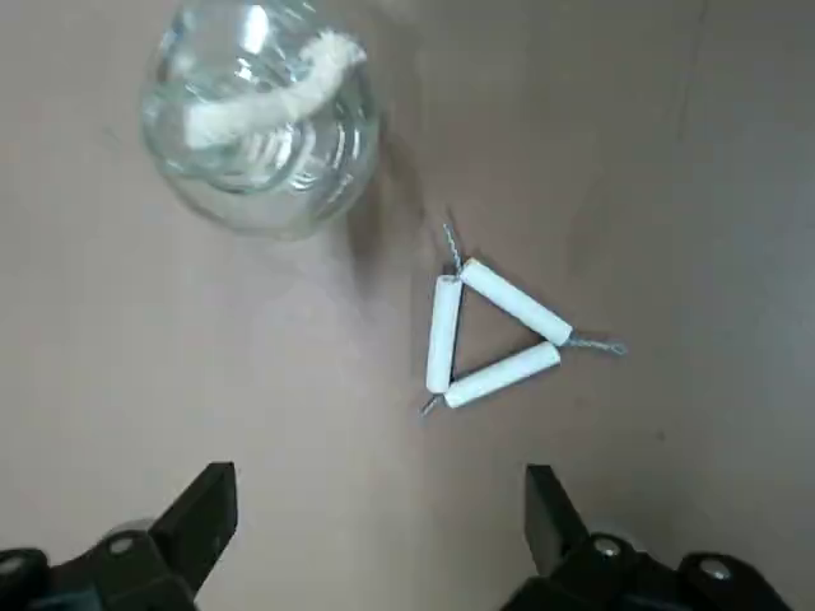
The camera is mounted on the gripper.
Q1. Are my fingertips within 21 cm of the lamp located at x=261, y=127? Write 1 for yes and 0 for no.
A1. 1

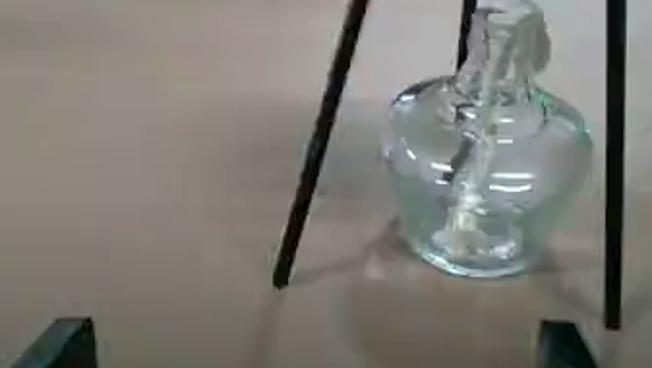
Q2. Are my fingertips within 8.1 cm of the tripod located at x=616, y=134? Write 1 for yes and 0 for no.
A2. 0

